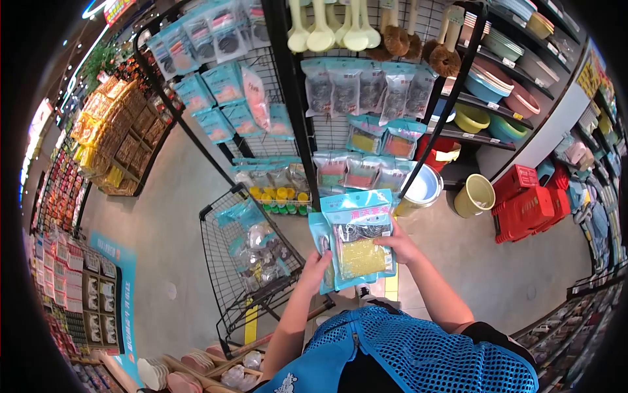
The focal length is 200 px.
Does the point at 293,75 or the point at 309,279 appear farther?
the point at 293,75

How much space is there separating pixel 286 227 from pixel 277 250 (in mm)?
570

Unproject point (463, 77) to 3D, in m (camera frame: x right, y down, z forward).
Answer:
(0.379, -0.347, 0.392)

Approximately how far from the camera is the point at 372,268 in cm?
42.9

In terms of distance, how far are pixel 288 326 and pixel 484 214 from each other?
1.957 metres

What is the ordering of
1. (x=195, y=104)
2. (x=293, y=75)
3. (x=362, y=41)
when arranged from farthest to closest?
(x=195, y=104)
(x=293, y=75)
(x=362, y=41)

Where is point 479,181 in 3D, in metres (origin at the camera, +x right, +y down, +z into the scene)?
(1.289, -0.155, 1.365)

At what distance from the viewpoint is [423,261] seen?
15.64 inches

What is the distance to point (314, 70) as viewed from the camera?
508 mm

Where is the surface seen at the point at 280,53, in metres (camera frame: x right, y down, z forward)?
(-0.121, -0.360, 0.388)

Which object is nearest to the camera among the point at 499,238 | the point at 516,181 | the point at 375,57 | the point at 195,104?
the point at 375,57

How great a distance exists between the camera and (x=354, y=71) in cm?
49.4

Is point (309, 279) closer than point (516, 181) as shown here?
Yes

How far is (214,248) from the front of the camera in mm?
920

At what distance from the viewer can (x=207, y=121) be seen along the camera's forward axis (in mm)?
666

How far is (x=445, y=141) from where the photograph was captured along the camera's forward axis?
1347mm

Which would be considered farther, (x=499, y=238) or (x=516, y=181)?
(x=499, y=238)

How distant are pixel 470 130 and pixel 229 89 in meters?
1.390

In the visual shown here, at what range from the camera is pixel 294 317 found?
1.283ft

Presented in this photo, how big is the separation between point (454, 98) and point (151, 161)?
141.71 inches

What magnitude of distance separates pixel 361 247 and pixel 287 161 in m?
0.729

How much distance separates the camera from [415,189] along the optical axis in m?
1.390

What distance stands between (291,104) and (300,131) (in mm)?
128
